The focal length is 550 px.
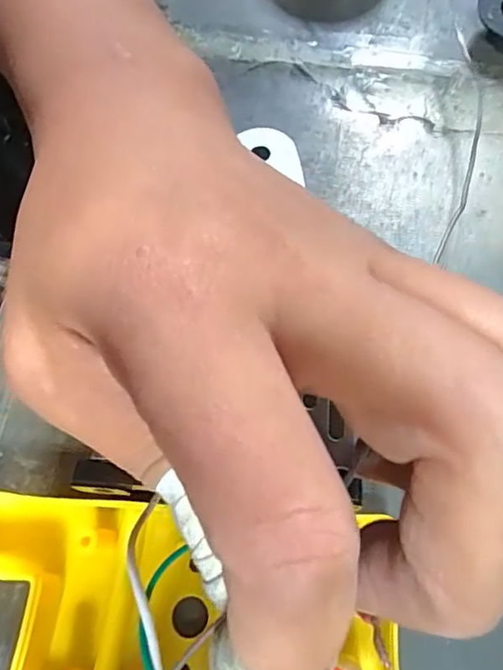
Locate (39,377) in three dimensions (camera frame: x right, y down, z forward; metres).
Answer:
(-0.041, 0.008, 0.111)

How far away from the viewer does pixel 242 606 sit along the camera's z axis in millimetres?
77

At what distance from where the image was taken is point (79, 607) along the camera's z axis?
17.3 centimetres

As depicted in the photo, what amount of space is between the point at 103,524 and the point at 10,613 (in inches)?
1.39

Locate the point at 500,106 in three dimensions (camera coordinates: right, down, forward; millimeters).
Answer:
(103, -96, 213)

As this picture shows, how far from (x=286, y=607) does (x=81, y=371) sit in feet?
0.198

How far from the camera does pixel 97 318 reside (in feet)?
0.298

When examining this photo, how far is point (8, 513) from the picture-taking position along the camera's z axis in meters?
0.185

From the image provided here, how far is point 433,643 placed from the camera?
0.541 ft

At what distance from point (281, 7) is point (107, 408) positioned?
22.0 cm

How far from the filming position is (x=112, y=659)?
166 mm

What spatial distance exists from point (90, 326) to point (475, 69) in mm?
211

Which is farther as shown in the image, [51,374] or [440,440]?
[51,374]

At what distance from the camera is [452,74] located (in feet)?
0.718

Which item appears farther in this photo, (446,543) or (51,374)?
(51,374)

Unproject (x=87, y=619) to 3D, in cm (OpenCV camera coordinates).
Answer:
(-4.7, 8.1, 17.1)

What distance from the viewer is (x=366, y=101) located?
22.0 centimetres

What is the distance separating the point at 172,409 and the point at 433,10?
0.783ft

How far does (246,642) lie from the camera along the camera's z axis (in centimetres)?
8.0

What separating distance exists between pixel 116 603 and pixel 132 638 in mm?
11
